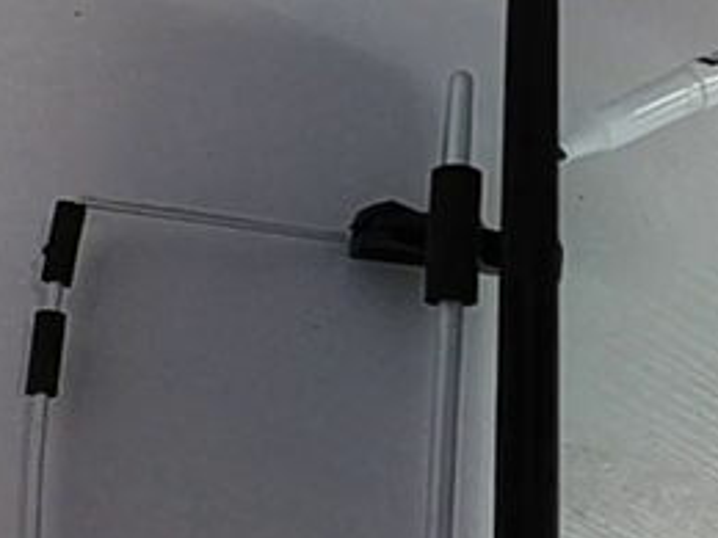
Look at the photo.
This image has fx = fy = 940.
The distance between the lens and pixel (x=252, y=4) is 14.2 inches.
Pixel (x=98, y=462) and pixel (x=227, y=423) sit about 1.8 inches from each other.
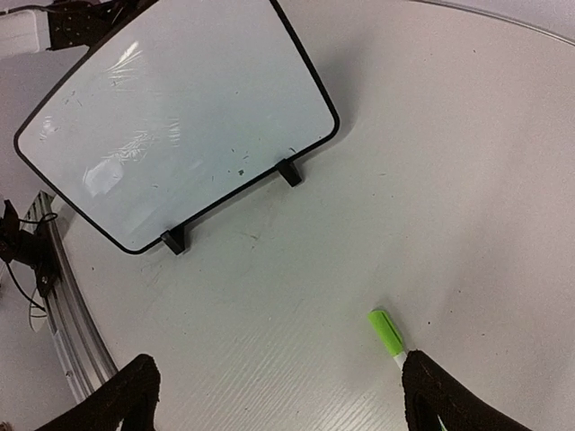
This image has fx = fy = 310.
The distance between the lens and pixel (x=112, y=247) is 16.7 inches.
Pixel (x=73, y=99) and pixel (x=196, y=248) sit about 8.4 inches from each other.
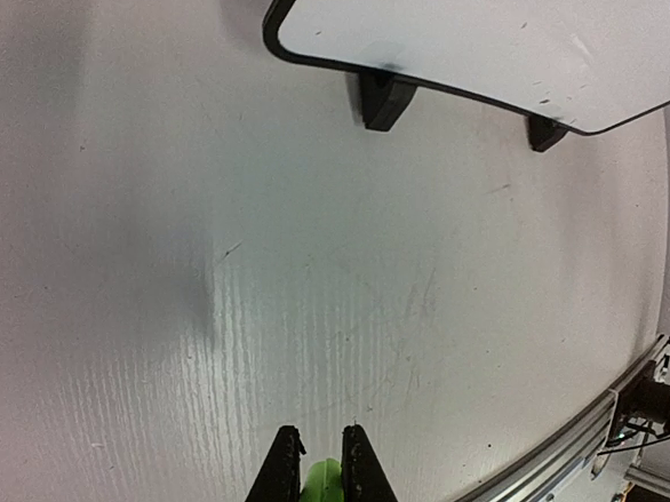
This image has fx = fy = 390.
The distance between the lens and pixel (x=119, y=391) is 5.5 inches.
Pixel (x=172, y=310) and pixel (x=119, y=391) sit about 1.7 inches from each other.
